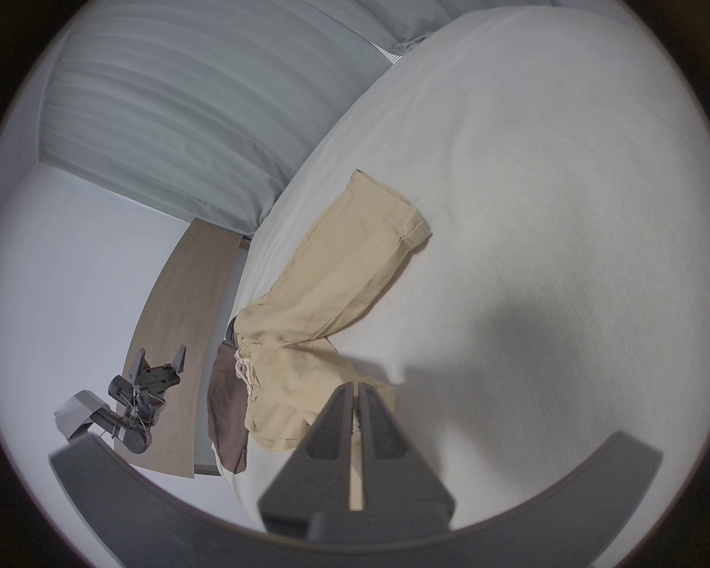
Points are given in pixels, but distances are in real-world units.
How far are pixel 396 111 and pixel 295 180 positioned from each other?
0.732m

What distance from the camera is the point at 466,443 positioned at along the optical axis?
8.3 centimetres

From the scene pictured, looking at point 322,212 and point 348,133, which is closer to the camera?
point 322,212

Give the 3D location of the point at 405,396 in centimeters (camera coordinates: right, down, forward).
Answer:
(3.8, 8.3, 12.8)

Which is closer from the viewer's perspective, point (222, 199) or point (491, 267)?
point (491, 267)

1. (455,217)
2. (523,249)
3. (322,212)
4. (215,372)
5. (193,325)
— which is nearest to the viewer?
(523,249)

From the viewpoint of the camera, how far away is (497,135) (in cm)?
12.3

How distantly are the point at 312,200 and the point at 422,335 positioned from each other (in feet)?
1.502

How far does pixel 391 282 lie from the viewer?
0.573 feet

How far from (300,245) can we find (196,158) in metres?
1.145

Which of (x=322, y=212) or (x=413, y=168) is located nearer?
(x=413, y=168)

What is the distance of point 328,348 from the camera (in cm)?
21.6

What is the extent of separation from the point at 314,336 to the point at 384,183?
8.46 inches

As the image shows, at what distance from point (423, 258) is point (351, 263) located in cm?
6.4

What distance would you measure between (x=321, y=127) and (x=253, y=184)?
54.2 cm

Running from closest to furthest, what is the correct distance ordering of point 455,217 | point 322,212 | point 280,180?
1. point 455,217
2. point 322,212
3. point 280,180

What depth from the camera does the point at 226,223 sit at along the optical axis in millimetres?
1199

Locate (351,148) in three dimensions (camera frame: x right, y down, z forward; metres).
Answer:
(-0.008, -0.333, 0.409)

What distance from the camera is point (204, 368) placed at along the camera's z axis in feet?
2.461

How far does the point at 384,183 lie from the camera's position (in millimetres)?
240

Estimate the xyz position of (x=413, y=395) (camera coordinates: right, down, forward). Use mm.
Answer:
(42, 80, 123)

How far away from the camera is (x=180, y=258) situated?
90.5cm

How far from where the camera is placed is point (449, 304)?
4.93 inches
